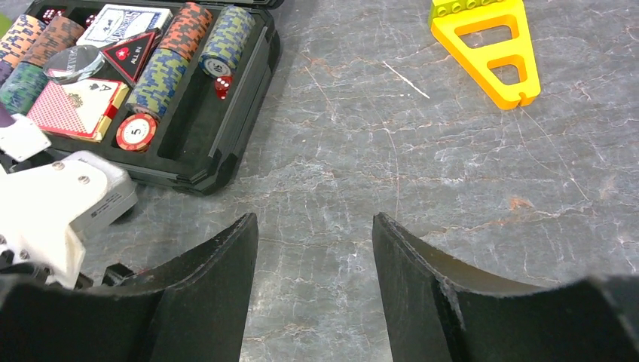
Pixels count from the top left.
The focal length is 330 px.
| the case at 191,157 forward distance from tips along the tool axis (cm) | 13.6 |
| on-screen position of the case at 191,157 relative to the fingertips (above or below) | above |
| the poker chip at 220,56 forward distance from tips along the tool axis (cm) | 20.9 |
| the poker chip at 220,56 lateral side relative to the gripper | left |
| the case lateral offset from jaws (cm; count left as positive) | 12.1 |
